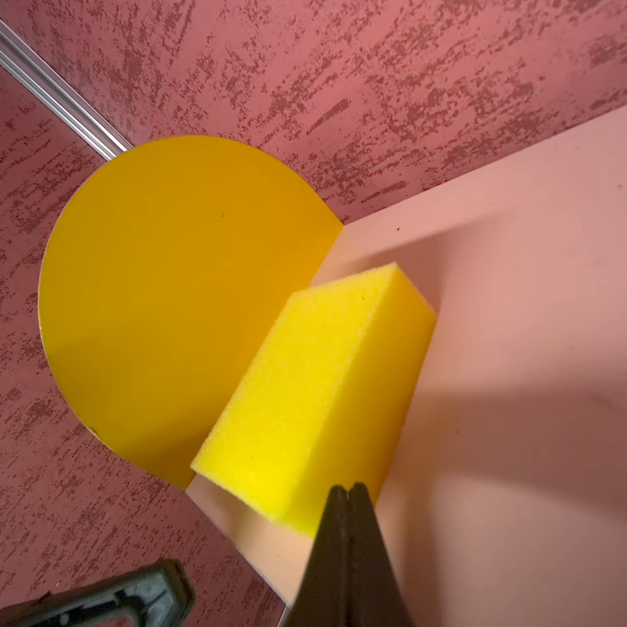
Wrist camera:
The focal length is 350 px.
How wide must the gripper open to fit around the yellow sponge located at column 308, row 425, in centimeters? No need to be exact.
8cm
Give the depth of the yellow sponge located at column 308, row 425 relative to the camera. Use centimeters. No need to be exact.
11cm
